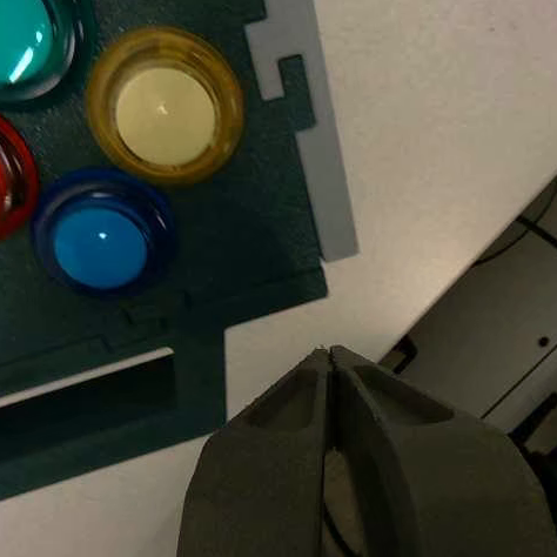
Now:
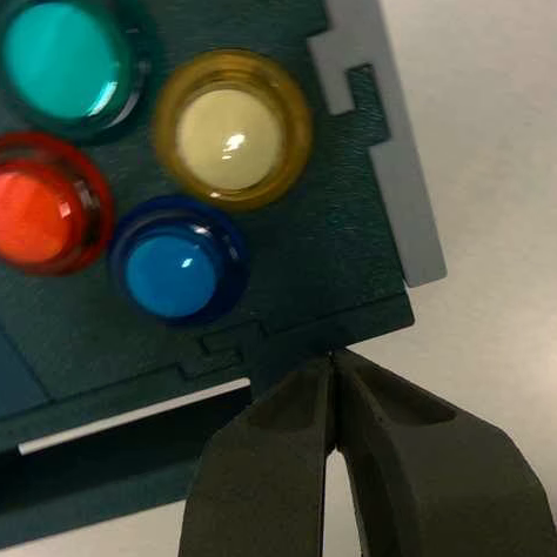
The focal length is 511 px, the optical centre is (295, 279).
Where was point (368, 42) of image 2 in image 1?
moved
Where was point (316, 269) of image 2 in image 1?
moved
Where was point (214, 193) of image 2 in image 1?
moved
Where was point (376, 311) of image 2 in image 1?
moved
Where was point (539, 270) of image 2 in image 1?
hidden
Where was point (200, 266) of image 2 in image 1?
moved
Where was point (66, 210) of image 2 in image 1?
moved
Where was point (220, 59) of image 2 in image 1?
moved
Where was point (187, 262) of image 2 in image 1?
moved
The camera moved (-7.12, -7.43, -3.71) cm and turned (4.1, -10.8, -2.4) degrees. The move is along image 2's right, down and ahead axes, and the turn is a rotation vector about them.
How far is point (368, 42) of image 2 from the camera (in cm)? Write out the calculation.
In image 1: it moved, so can't triangulate
Depth ~ 9.3 cm
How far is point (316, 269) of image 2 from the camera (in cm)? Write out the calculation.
In image 1: it moved, so can't triangulate
Depth ~ 11.3 cm
